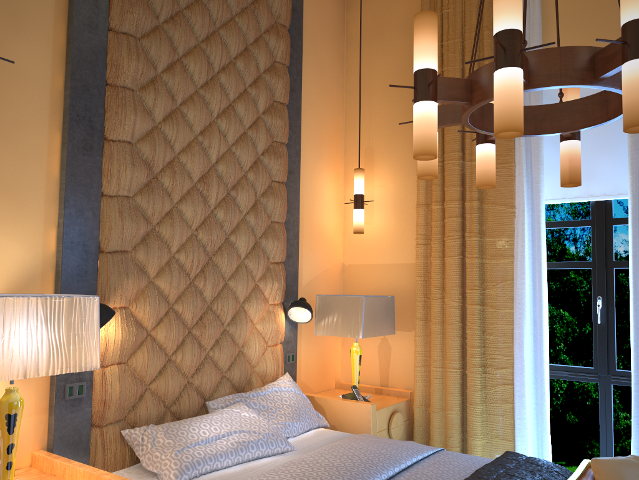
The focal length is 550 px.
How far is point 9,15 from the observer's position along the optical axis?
100 inches

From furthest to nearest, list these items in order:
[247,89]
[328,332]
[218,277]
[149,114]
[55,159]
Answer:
[328,332] > [247,89] > [218,277] > [149,114] > [55,159]

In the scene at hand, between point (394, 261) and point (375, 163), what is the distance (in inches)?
33.7

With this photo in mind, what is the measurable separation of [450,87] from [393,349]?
2835 millimetres

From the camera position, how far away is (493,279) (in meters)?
3.91

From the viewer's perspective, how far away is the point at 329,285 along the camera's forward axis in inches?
183

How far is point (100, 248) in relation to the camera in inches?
112

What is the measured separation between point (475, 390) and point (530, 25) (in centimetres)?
261

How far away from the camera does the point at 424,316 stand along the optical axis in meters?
4.17

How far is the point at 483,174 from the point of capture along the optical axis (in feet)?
8.30

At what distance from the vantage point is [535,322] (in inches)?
150

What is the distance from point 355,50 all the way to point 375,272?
1.98 m

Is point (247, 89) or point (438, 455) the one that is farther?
point (247, 89)

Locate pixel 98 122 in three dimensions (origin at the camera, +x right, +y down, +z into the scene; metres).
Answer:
(-1.14, -0.67, 2.85)

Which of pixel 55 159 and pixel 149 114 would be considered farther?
pixel 149 114

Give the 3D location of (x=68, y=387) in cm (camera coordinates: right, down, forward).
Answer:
(-121, 65, 266)

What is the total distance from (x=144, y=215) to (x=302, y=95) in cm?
189

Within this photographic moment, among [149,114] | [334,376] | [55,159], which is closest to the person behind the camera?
[55,159]

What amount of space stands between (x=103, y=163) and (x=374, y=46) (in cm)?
282

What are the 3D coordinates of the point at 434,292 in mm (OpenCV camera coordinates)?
(847, 299, 4091)

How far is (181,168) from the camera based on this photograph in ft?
10.6

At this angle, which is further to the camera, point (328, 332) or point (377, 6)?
point (377, 6)

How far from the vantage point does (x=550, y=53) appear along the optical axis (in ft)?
5.98
